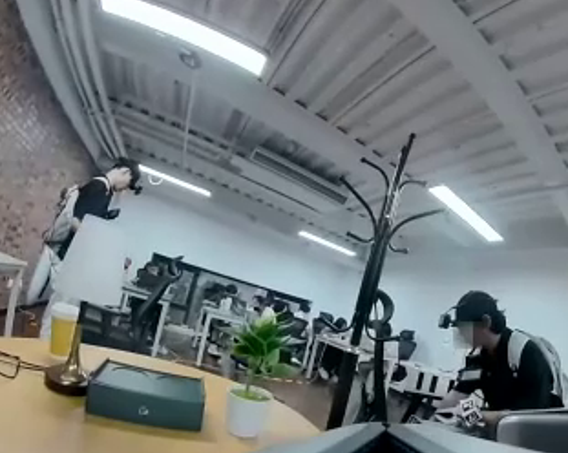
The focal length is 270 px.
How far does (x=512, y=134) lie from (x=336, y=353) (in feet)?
12.883

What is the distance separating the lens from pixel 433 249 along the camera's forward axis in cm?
409.7

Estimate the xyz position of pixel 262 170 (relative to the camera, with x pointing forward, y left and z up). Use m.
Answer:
(3.723, 0.288, 0.712)

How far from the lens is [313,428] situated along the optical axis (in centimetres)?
63.7

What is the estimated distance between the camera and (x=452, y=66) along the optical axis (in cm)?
170.3

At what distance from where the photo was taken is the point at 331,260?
5.613 metres

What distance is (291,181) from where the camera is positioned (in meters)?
3.679

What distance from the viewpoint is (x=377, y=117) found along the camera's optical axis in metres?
2.570

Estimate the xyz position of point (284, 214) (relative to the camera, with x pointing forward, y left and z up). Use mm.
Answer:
(5358, 4, 224)

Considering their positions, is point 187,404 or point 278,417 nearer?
point 187,404

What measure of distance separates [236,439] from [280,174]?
129.33 inches

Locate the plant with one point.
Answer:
(256, 373)

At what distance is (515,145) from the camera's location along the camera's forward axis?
1.958m

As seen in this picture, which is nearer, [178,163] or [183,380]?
[183,380]

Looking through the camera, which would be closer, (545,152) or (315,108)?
(545,152)

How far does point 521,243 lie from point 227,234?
4978 millimetres

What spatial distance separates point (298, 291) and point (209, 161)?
284.0 cm

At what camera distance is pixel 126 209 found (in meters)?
5.200
